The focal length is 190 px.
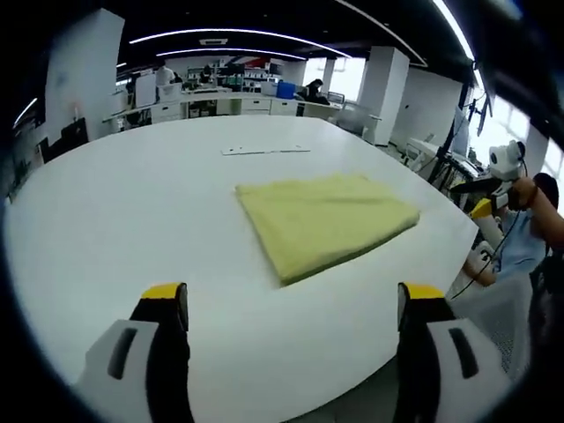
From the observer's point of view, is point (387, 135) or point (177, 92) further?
point (387, 135)

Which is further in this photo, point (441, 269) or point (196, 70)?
point (196, 70)

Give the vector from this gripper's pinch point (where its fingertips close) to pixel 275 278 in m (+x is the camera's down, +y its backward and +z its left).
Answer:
(0.041, -0.103, 0.017)

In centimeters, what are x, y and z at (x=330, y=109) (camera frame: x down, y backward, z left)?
(-173.4, -291.1, -69.8)

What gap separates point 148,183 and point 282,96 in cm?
256.6

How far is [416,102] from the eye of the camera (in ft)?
11.647

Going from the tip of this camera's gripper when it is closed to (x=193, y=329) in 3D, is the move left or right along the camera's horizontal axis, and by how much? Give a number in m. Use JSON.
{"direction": "left", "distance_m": 0.104}

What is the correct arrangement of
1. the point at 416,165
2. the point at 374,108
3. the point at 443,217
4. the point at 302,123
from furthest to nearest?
the point at 374,108 → the point at 416,165 → the point at 302,123 → the point at 443,217

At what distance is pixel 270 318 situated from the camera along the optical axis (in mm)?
183

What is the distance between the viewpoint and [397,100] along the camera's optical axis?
3589 mm

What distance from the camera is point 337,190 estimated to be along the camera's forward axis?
420 mm

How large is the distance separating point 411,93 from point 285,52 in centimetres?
474.4

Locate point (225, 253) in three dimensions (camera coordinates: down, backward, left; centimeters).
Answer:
(6.4, -24.6, 9.2)

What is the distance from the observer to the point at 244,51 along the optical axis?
192.02 inches

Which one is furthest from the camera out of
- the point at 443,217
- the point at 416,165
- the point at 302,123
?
the point at 416,165

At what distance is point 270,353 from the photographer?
15.0 centimetres

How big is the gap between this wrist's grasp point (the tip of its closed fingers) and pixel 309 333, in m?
0.105

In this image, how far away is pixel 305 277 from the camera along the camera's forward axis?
0.773 ft

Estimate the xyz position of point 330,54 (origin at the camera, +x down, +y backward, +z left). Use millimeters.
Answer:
(-5437, -4800, -1400)

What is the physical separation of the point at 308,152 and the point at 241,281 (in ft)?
1.595

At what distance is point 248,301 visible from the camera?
196mm

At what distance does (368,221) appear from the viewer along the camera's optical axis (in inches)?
13.66

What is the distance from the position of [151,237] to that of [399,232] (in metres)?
0.464

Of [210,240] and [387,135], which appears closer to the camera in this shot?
[210,240]

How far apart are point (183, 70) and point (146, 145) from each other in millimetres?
6753

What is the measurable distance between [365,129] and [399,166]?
2218 mm

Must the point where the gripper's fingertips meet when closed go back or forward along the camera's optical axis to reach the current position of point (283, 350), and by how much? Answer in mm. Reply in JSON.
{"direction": "forward", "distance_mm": 30}
